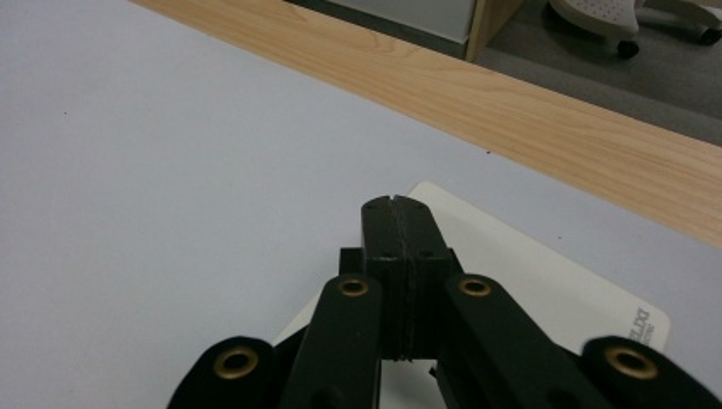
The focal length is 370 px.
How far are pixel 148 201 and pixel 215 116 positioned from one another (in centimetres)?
6.0

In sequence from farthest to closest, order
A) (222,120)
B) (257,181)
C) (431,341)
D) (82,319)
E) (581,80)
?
(581,80) → (222,120) → (257,181) → (82,319) → (431,341)

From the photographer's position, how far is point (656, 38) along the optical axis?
1.380m

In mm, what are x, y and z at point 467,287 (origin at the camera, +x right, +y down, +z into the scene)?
(21, 16, 73)

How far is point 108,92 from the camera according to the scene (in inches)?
8.40

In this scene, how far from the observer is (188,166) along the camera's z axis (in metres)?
0.177

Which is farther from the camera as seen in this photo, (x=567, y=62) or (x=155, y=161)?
(x=567, y=62)

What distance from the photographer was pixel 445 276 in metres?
0.079

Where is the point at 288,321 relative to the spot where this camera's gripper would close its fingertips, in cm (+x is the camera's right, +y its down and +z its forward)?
(-3.4, 3.2, 1.7)

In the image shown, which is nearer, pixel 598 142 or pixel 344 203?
pixel 344 203

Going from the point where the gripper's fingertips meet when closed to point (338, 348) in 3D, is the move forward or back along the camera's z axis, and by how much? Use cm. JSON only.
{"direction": "back", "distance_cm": 5.6}

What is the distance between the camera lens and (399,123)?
19.2cm

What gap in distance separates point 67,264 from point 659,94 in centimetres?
155.0

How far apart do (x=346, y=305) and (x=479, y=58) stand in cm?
143.2

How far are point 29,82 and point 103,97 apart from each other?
0.176ft

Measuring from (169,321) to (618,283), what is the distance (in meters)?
0.165

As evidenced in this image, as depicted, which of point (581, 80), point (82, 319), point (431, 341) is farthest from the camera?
point (581, 80)

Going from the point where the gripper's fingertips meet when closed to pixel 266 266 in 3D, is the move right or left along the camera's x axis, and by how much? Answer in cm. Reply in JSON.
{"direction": "left", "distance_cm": 4.5}

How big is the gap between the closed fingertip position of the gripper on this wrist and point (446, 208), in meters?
0.025

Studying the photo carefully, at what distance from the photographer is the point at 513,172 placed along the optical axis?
0.557ft

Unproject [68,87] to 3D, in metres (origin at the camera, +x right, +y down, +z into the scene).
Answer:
(-0.172, -0.070, 0.217)

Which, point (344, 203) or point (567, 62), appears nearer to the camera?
point (344, 203)

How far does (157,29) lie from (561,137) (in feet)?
0.900

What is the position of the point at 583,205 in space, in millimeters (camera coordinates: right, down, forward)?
(96, 0, 157)

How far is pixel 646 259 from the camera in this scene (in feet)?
0.465

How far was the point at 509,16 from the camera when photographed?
4.744ft

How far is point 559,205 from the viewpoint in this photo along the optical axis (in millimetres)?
158
